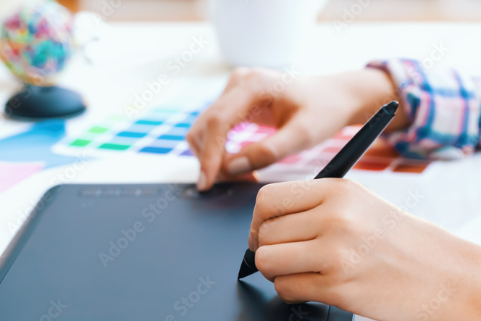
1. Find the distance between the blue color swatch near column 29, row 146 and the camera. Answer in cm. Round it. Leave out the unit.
80
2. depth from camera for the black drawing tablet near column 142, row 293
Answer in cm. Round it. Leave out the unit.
60
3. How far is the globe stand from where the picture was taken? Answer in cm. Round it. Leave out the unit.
85
